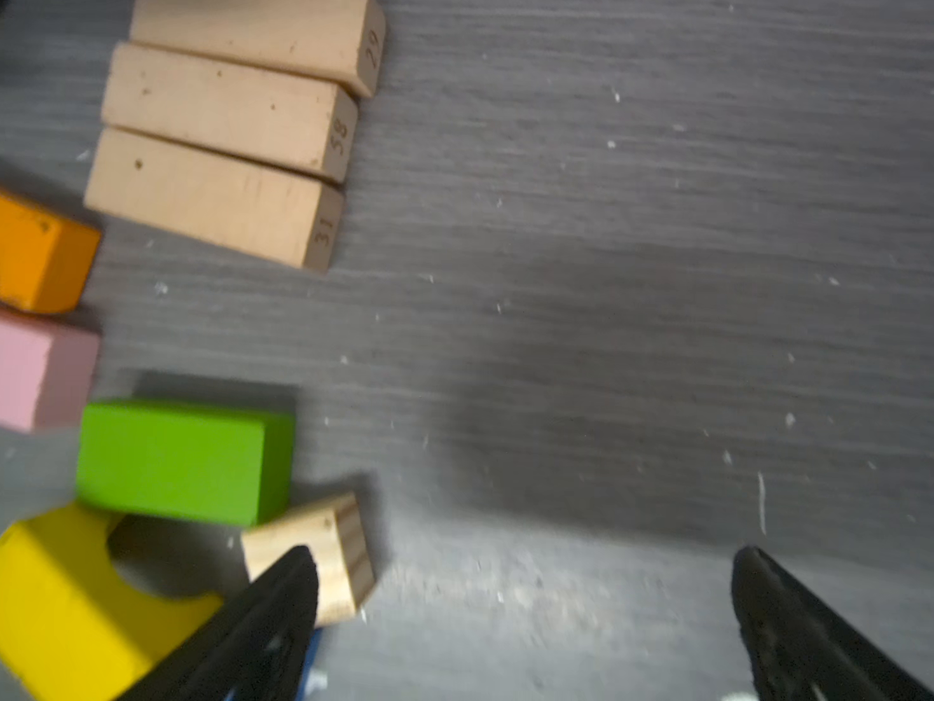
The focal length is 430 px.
Of right or left, which half of the picture contains the green block near (x=170, y=458)?

left

From the camera's view, does the pink block near (x=42, y=376) add to the count of things on the gripper's left side?

yes

Which thirds line could the orange block near (x=47, y=243) reach without crossing the centre of the frame: left or right?

left

Is the orange block near (x=47, y=243) closest to the right or left edge of the photo?

left

If someone accidentally deleted half the image and the green block near (x=170, y=458) survived, which half went, right or left?

right

